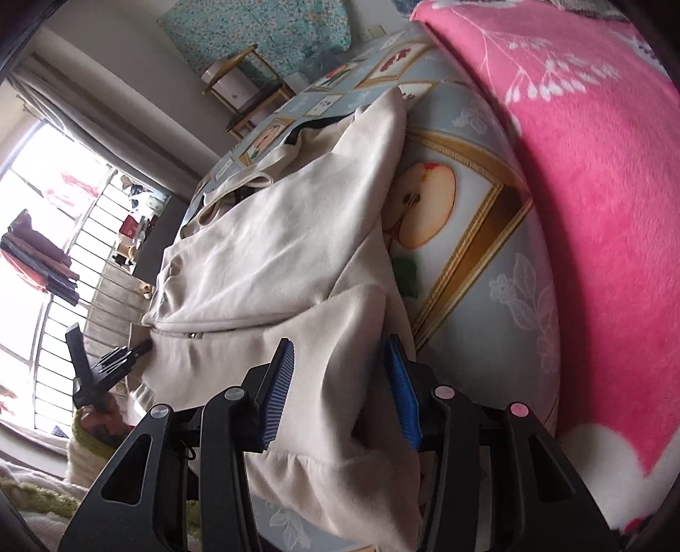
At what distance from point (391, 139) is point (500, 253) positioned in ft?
0.385

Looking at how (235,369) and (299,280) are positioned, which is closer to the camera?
(299,280)

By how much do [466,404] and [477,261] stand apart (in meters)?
0.076

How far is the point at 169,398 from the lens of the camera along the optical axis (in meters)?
0.237

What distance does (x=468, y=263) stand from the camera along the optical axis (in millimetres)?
120

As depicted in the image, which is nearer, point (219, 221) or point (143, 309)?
point (219, 221)

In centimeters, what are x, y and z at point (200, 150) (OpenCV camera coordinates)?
(-94.2, -90.8, 147.1)

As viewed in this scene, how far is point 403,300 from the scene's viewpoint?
0.138 metres

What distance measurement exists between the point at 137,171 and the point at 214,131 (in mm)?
613

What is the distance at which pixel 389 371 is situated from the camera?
0.101 metres

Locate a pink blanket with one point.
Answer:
[573, 169]

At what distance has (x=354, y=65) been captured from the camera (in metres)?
0.402

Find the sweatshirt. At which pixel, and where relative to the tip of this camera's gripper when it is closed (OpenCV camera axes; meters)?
(297, 237), offset (-0.032, -0.071, 0.072)

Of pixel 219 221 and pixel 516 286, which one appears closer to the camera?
pixel 516 286

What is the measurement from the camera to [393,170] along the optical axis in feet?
0.552

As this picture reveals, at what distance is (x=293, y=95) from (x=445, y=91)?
1.313 meters

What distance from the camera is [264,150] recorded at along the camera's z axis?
16.45 inches

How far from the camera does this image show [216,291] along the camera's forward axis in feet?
0.841

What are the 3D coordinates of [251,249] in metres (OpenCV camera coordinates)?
(-0.083, -0.032, 0.246)
